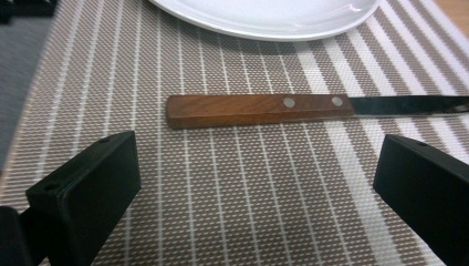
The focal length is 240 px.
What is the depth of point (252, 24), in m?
0.155
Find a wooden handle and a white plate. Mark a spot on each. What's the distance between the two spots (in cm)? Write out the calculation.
Wooden handle: at (194, 111), depth ≈ 11.9 cm
White plate: at (280, 20), depth ≈ 17.2 cm
Gap in the image plane ≈ 8.8 cm
Depth gap = 17.2 - 11.9 = 5.3 cm
Straight-line distance = √(gap in the image plane² + depth gap²) = √(8.8² + 5.3²) = 10.3 cm
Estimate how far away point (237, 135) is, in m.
0.125
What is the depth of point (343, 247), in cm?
10.3
